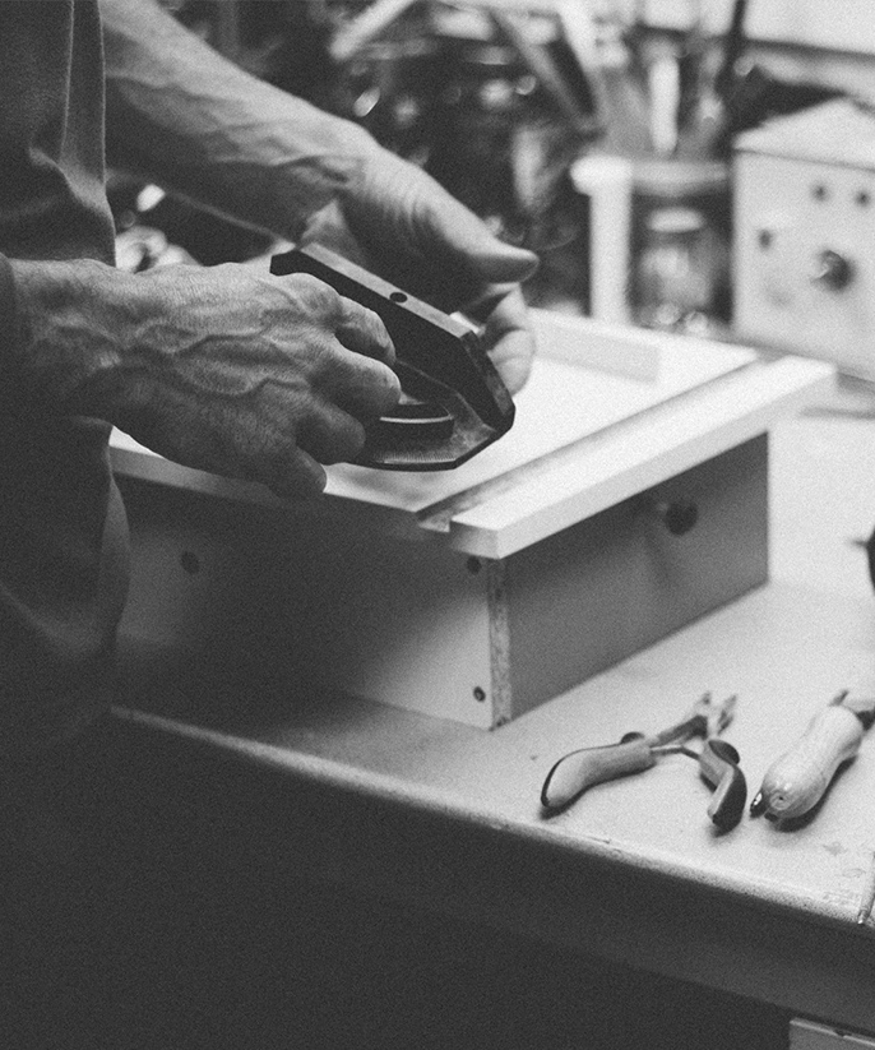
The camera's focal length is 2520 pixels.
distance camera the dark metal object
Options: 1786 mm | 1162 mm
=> 1162 mm
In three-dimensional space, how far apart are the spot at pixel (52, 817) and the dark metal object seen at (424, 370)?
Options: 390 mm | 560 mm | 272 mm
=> 272 mm
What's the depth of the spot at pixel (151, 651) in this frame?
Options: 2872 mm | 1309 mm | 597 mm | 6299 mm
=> 1309 mm
